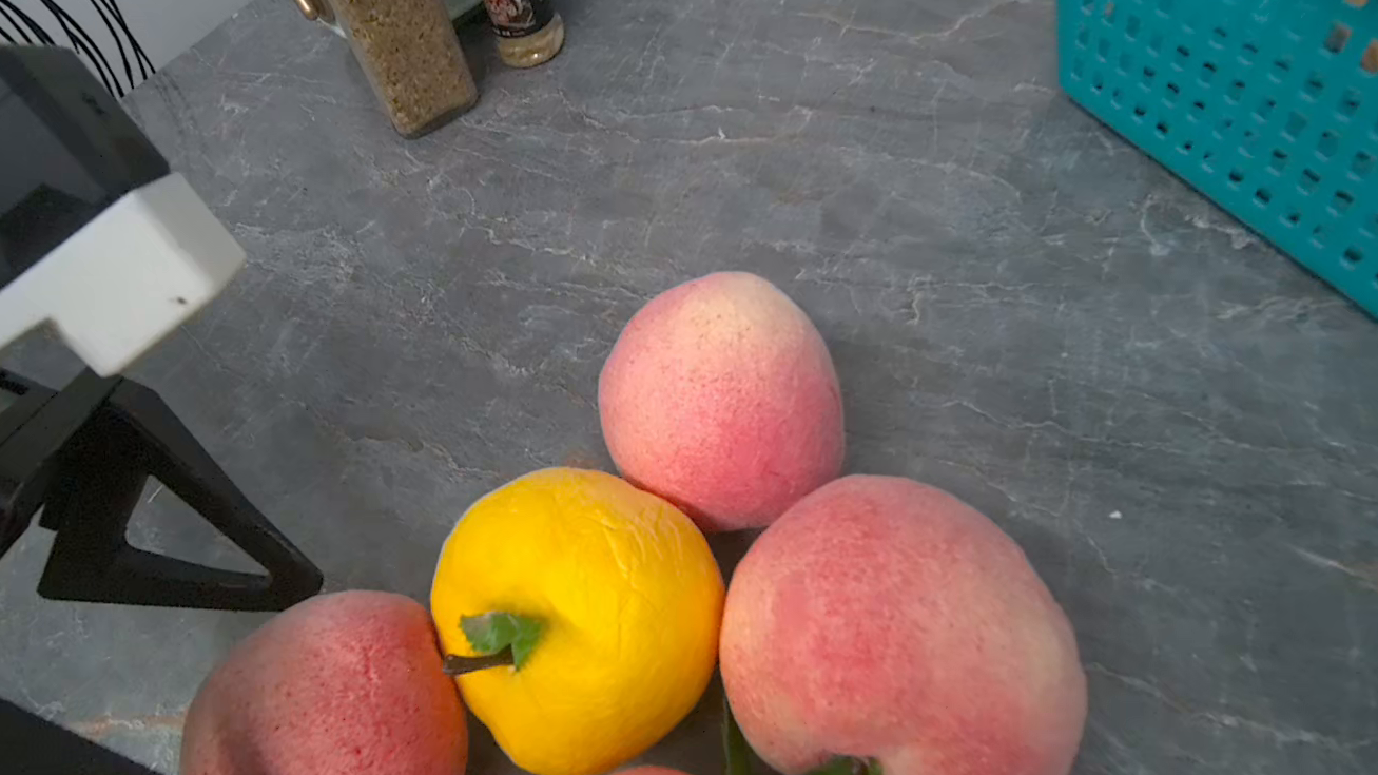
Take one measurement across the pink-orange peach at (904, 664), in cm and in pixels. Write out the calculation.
Physical span ≈ 5.8 cm
Opposite edges: (858, 756), (981, 514)
Span in pixels = √((981 - 858)² + (756 - 514)²) = 271 px
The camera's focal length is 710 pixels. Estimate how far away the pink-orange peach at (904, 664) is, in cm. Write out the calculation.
Depth = focal length · physical span / span in pixels = 710 · 5.8 / 271 = 15.2 cm
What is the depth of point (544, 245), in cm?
33.0
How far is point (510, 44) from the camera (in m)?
0.394
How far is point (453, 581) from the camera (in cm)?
18.3
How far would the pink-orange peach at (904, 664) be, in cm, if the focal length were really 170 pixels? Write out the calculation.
Depth = focal length · physical span / span in pixels = 170 · 5.8 / 271 = 3.6 cm
